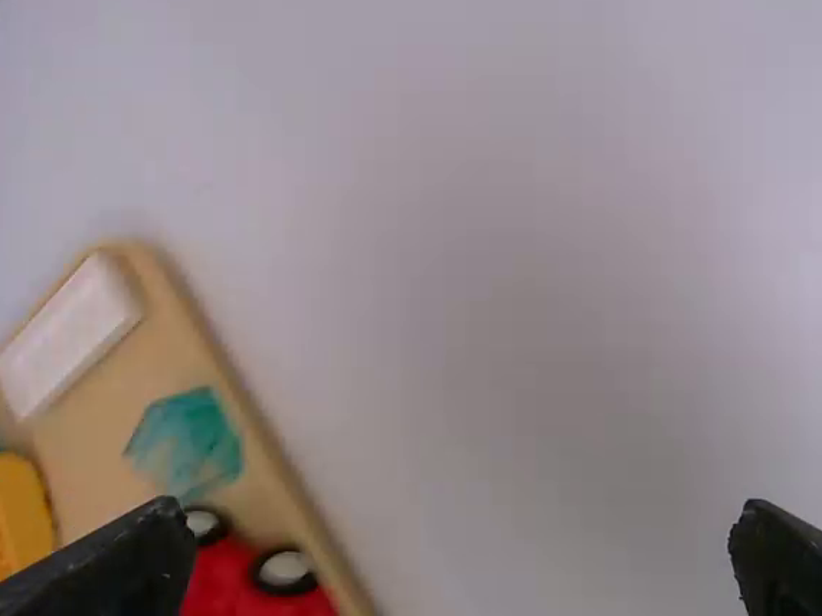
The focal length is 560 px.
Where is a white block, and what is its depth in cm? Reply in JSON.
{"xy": [69, 336], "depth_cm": 24.1}
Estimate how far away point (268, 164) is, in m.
0.21
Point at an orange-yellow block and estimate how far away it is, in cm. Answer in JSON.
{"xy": [15, 515], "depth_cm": 27.3}
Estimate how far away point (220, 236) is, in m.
0.22
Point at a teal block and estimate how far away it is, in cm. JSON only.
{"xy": [187, 439], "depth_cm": 20.9}
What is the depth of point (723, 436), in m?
0.16
